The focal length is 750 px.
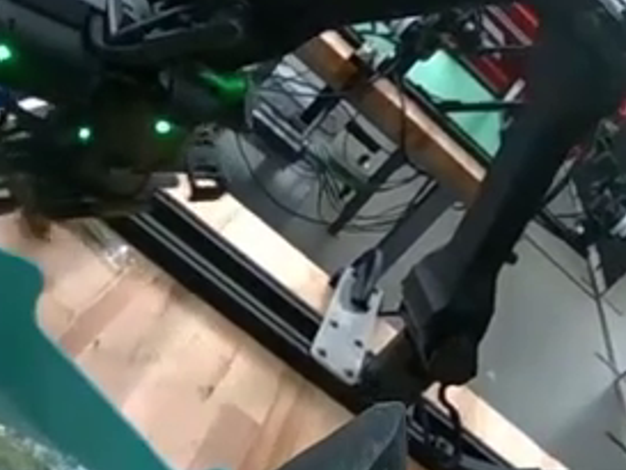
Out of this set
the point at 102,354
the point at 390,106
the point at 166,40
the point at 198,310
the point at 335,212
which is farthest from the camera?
the point at 335,212

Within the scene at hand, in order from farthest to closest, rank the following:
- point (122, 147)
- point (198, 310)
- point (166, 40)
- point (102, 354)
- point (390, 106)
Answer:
point (390, 106)
point (198, 310)
point (102, 354)
point (122, 147)
point (166, 40)

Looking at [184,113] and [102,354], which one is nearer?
[184,113]

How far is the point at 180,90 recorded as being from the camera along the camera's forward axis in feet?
1.44

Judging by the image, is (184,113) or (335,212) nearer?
(184,113)

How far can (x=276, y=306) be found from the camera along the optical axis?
0.70m

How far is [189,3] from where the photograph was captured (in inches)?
16.30

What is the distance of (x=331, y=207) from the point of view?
2943 mm

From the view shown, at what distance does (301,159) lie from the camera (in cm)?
299.5

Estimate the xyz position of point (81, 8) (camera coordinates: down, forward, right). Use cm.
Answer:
(-11.2, 42.0, -11.2)

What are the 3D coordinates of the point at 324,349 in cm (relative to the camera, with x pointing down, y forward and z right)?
(10.5, 68.6, 1.2)

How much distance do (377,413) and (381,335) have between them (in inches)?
26.82

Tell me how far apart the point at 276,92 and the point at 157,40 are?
274.4cm

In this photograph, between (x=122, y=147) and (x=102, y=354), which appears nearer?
(x=122, y=147)

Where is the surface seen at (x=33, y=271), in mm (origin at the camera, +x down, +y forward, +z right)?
(22, 456, -151)

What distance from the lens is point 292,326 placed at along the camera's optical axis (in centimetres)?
69.4

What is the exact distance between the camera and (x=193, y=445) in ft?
1.77

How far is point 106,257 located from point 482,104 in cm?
130.3

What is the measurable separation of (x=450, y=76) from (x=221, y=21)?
1641 millimetres

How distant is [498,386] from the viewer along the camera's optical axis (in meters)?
2.98

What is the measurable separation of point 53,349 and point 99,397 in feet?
0.12

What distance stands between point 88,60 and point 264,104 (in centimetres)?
259.6

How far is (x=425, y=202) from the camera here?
5.604ft
